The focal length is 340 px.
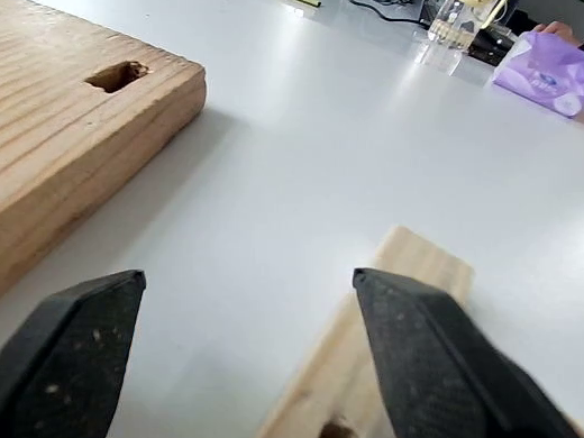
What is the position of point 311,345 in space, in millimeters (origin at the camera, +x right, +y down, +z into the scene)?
(8, 49, 128)

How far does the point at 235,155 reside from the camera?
0.660ft

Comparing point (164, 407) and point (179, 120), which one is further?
point (179, 120)

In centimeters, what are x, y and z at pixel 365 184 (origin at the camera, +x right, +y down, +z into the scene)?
(4.6, -2.1, 22.2)

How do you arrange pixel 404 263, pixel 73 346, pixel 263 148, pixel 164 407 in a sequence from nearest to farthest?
1. pixel 73 346
2. pixel 164 407
3. pixel 404 263
4. pixel 263 148

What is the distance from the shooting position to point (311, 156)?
227mm

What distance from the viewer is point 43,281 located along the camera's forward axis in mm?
109

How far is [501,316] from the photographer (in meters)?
0.17

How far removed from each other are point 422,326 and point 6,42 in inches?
8.91

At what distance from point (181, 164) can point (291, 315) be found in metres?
0.10

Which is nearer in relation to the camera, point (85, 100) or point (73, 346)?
point (73, 346)

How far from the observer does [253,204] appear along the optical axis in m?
0.17

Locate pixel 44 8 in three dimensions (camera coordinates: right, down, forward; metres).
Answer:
(-0.153, -0.130, 0.212)

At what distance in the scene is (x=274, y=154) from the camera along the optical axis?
215 mm

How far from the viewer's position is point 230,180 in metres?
0.18

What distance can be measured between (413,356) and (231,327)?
0.07 meters

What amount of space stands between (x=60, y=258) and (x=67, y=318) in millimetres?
72

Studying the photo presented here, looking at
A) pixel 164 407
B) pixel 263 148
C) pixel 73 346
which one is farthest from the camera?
pixel 263 148

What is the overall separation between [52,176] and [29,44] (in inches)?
4.34

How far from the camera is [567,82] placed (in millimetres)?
487

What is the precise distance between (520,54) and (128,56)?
0.51 meters

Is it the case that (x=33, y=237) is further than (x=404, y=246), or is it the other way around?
(x=404, y=246)

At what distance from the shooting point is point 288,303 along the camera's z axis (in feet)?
0.45
